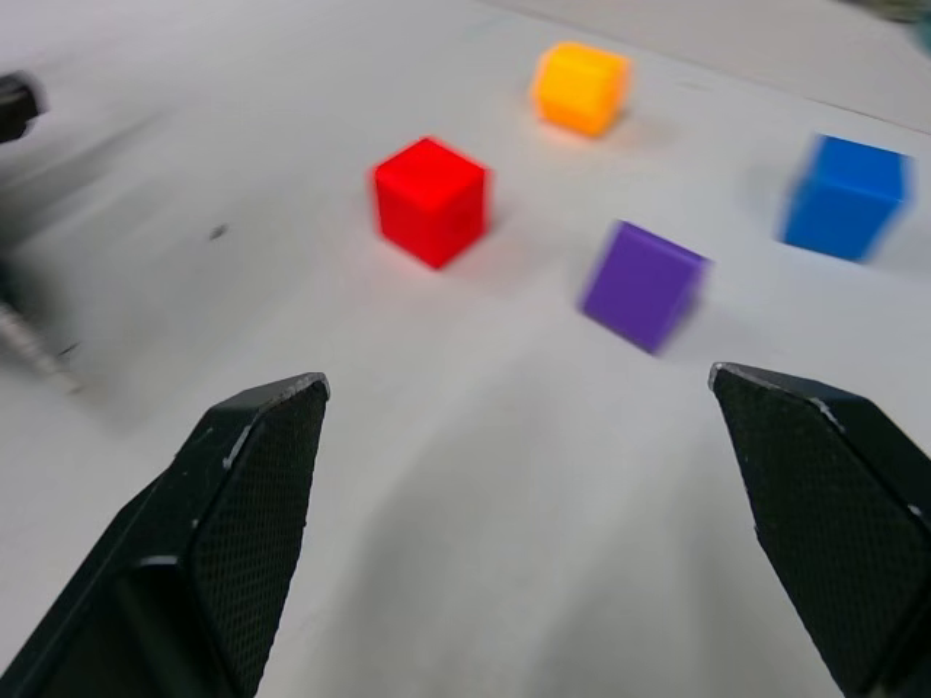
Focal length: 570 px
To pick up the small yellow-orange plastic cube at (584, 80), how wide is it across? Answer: 4.0 cm.
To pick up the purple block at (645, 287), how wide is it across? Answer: 2.9 cm.
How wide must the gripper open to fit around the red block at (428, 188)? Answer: 4.3 cm.
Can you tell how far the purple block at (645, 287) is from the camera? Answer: 17.2 cm.
